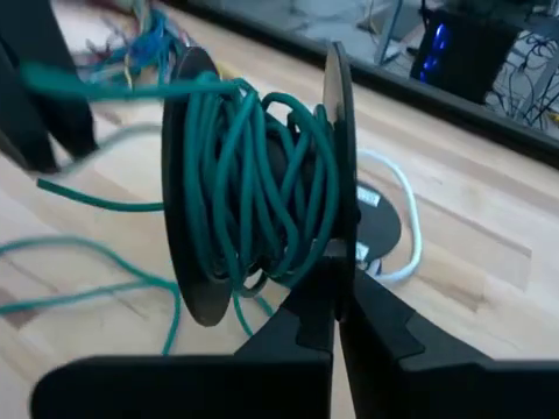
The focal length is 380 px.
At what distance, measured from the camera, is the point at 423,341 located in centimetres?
6.1

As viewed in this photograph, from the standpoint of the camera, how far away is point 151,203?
22.6 centimetres

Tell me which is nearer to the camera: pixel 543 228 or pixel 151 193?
pixel 151 193

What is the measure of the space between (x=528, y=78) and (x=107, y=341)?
280.7 cm

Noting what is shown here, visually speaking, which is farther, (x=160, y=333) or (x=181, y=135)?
(x=160, y=333)

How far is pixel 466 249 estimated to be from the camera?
0.236 m

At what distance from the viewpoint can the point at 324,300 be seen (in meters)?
0.077

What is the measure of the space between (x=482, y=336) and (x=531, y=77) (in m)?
2.702

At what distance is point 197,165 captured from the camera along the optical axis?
0.093 m

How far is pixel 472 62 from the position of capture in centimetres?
207.4

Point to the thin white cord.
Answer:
(417, 236)

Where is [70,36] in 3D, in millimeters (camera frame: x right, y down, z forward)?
(-202, -168, 376)

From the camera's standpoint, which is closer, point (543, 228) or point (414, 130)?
point (543, 228)

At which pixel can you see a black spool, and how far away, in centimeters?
(178, 186), 9.3 centimeters

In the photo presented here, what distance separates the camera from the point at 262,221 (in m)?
0.097

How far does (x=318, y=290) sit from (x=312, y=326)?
1.7 cm

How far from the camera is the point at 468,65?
6.875ft

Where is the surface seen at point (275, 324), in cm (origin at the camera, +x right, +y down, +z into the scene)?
(-0.1, 2.1, 6.8)

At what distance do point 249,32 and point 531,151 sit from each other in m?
0.330
